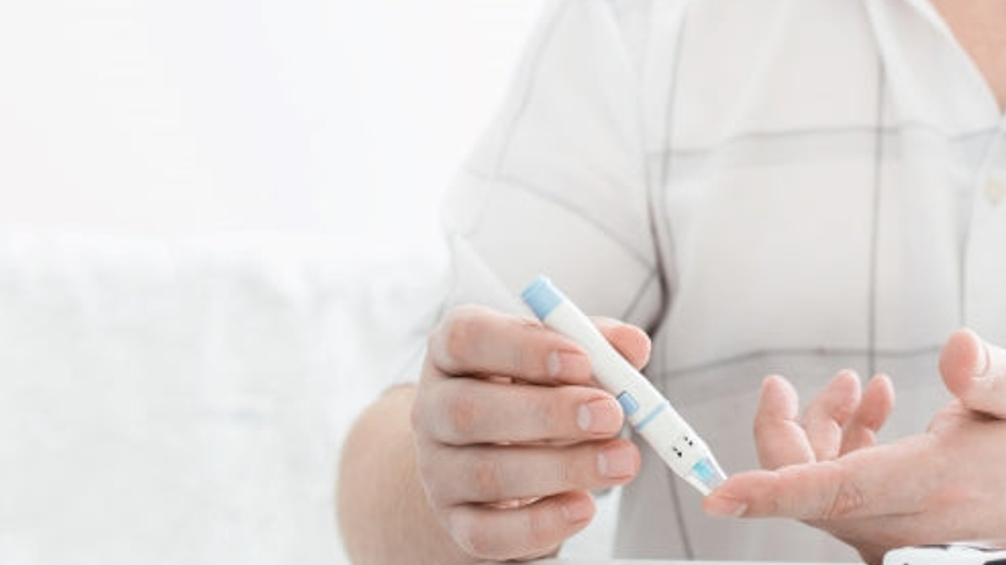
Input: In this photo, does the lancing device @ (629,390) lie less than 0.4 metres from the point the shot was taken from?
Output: No.
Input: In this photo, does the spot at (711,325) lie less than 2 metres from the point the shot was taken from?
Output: Yes.
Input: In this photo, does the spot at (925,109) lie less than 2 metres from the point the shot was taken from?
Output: Yes.
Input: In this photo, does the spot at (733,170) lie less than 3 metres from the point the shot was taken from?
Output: Yes.
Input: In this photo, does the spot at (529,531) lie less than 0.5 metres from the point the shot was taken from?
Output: No.
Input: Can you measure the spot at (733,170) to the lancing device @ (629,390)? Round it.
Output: About 36 centimetres apart.
